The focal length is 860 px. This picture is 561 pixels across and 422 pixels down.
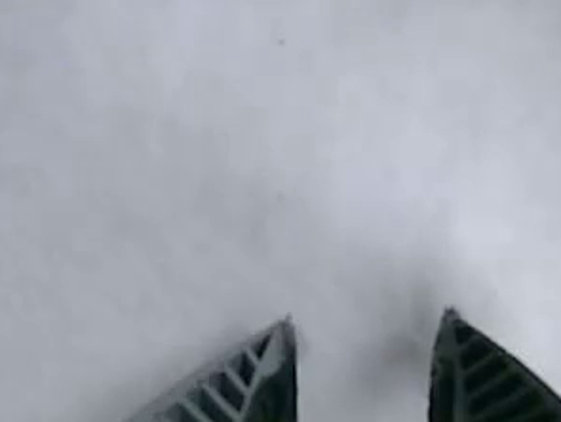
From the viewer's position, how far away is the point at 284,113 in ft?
0.440

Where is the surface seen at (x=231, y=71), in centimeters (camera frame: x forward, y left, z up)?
(13.5, 0.8, 2.2)

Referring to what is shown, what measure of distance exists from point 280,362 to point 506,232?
1.57 inches

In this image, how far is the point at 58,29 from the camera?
0.141m

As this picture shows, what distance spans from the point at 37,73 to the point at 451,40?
0.220ft

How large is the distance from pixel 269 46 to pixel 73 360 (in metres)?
0.062

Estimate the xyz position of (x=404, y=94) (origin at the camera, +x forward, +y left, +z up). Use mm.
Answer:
(129, -19, 18)

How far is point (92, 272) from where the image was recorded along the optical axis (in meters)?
0.145

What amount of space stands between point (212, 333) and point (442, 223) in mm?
42

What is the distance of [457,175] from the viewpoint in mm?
129

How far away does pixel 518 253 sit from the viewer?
0.421 ft

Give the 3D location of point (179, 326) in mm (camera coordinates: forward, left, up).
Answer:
(142, 16, -19)

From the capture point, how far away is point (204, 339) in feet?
0.464

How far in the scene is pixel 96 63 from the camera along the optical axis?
14.0cm

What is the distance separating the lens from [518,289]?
0.422ft

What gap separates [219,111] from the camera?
0.136 m

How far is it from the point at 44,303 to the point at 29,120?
0.100 ft

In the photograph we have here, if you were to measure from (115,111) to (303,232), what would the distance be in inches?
1.43
